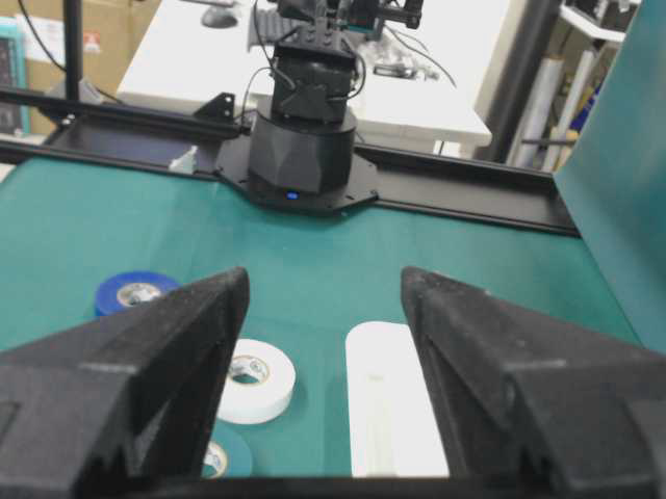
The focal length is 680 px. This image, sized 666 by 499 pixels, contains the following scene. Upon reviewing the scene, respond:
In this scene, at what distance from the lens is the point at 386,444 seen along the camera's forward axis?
0.507 meters

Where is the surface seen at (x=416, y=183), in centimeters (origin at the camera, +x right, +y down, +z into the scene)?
(12.1, -10.4, 92.9)

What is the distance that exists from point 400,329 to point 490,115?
148.6 centimetres

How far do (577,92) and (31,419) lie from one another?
251.9 cm

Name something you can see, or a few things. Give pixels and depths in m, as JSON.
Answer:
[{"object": "case", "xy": [391, 416], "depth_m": 0.533}, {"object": "white roll", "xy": [255, 387], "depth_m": 0.510}]

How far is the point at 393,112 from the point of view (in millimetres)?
1190

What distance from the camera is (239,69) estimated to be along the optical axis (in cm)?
123.4

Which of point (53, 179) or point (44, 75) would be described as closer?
point (53, 179)

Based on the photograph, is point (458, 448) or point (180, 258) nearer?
point (458, 448)

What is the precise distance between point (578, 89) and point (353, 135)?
1.825m

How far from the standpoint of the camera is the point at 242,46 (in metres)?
1.363

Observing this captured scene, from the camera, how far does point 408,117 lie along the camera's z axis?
1.182 meters

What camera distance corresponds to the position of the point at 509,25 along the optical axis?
187.3cm

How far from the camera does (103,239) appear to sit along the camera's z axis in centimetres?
67.6

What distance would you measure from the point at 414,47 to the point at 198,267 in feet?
3.745

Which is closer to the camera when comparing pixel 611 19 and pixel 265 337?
pixel 265 337

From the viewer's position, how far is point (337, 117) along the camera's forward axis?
2.457 feet

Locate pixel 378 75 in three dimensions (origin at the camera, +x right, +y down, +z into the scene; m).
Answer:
(0.101, -0.375, 1.377)
